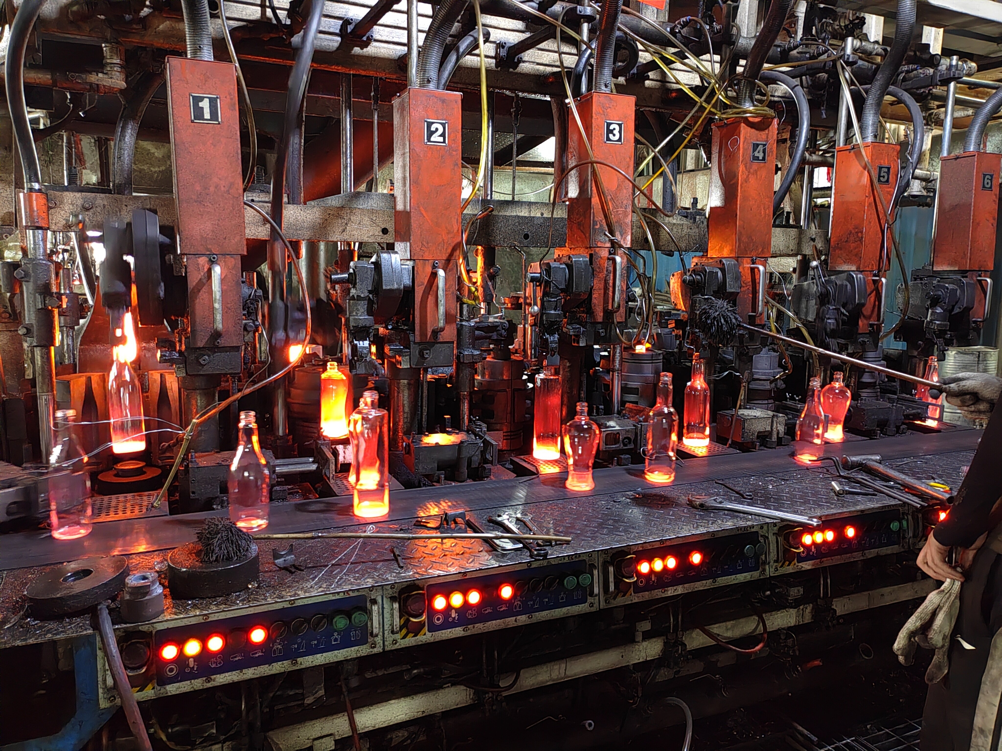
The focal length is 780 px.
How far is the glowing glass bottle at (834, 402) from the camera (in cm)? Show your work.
Opposite edges: (835, 371), (840, 442)
Physical size ≈ 23.6 cm
Size in the image = √((840 - 835)² + (442 - 371)²) = 71 px
Distance = focal length × physical size / size in the image = 780 × 23.6 / 71 = 259.3 cm
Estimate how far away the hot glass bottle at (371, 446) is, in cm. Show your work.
Opposite edges: (368, 390), (369, 518)
Physical size ≈ 31.3 cm
Size in the image = √((369 - 368)² + (518 - 390)²) = 128 px
Distance = focal length × physical size / size in the image = 780 × 31.3 / 128 = 190.7 cm
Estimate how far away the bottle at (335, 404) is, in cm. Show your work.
Opposite edges: (334, 361), (333, 438)
Physical size ≈ 21.7 cm
Size in the image = √((334 - 333)² + (438 - 361)²) = 77 px
Distance = focal length × physical size / size in the image = 780 × 21.7 / 77 = 219.8 cm
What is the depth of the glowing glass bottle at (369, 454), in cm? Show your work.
Opposite edges: (368, 390), (370, 518)
Physical size ≈ 31.3 cm
Size in the image = √((370 - 368)² + (518 - 390)²) = 128 px
Distance = focal length × physical size / size in the image = 780 × 31.3 / 128 = 190.7 cm
